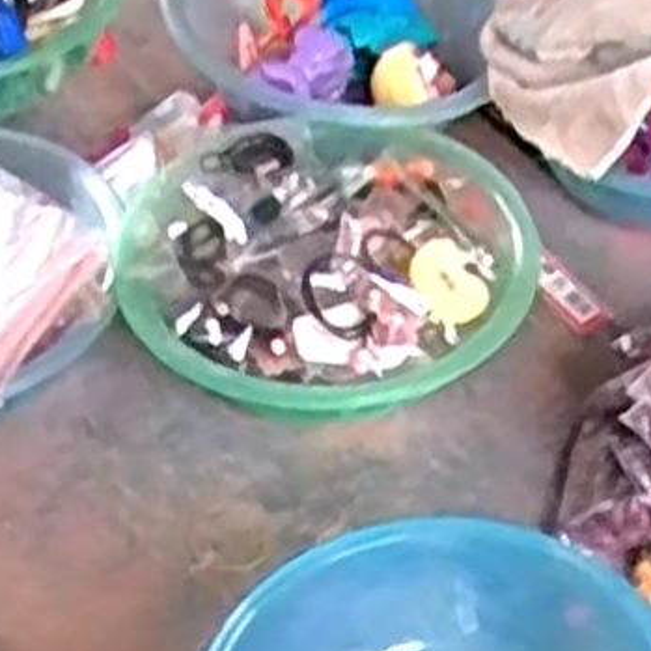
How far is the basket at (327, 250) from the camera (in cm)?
85.6
